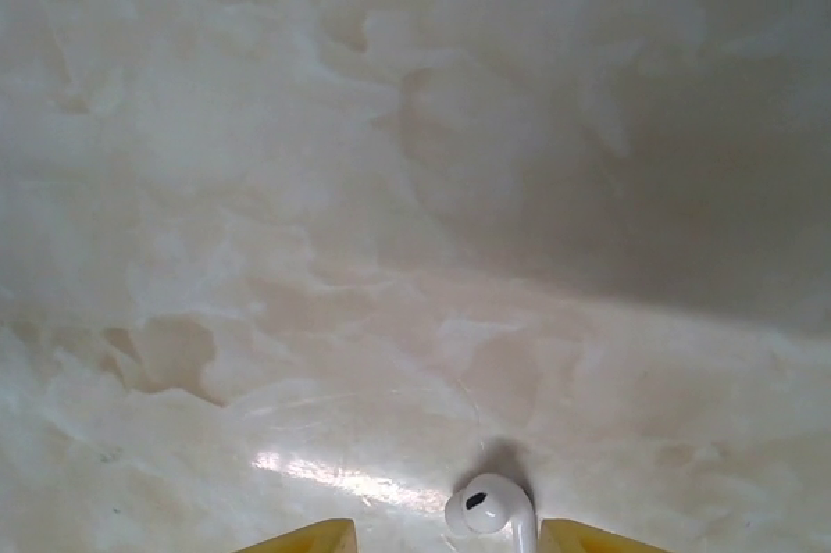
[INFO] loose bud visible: Yes
